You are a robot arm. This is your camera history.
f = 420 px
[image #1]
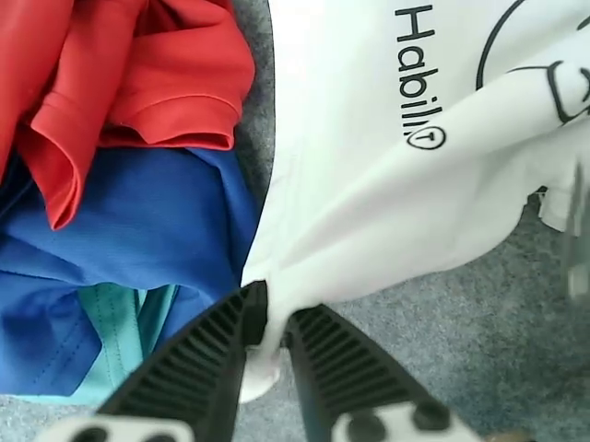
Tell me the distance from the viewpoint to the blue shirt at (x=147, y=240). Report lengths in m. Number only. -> 0.174
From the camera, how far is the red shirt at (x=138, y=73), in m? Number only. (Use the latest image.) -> 0.185
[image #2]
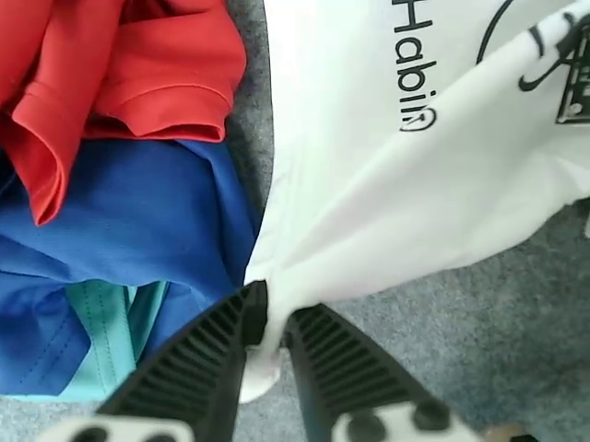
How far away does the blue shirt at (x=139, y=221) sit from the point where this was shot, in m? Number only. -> 0.172
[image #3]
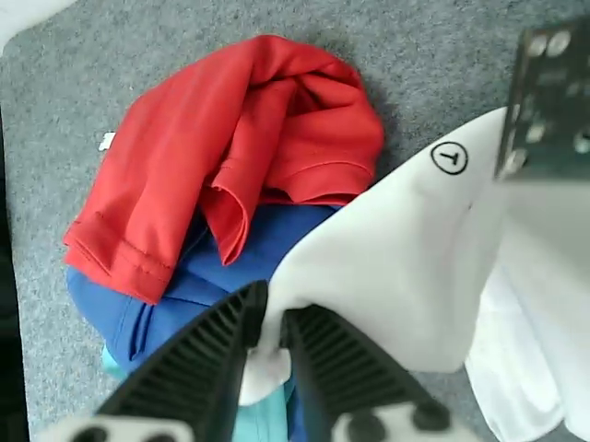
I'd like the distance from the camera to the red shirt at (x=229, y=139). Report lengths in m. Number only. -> 0.215
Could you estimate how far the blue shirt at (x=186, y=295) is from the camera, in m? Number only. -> 0.204
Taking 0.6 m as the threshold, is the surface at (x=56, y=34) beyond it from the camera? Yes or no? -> No.
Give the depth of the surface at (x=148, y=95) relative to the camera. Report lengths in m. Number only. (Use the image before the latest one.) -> 0.177
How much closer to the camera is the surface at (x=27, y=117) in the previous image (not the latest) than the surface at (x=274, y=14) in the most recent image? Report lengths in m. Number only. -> 0.172
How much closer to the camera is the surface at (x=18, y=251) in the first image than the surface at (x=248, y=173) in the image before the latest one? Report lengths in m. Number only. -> 0.072
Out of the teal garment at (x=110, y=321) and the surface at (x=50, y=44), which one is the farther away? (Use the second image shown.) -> teal garment at (x=110, y=321)
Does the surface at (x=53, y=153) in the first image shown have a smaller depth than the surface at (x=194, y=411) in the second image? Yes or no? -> No.
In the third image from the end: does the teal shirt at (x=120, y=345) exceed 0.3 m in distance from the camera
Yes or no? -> No.
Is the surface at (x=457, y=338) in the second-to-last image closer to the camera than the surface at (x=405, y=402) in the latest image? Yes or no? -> No.
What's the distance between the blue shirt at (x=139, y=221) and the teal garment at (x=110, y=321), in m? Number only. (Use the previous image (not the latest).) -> 0.062
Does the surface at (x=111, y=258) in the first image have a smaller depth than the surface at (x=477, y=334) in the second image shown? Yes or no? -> Yes.
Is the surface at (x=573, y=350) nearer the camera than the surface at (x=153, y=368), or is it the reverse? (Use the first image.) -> surface at (x=153, y=368)
